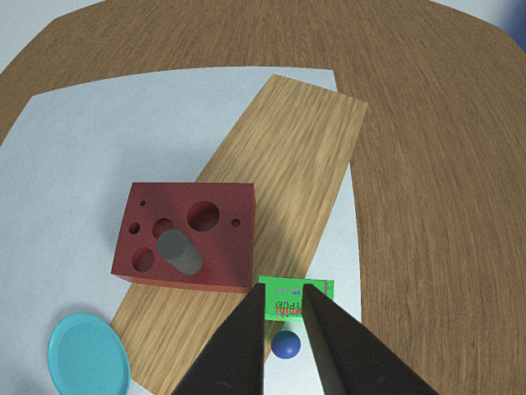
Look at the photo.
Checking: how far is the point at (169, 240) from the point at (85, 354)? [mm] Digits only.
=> 247
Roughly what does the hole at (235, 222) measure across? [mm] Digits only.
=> 11
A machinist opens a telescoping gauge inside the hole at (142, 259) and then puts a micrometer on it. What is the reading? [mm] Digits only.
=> 31
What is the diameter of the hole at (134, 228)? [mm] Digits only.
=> 17
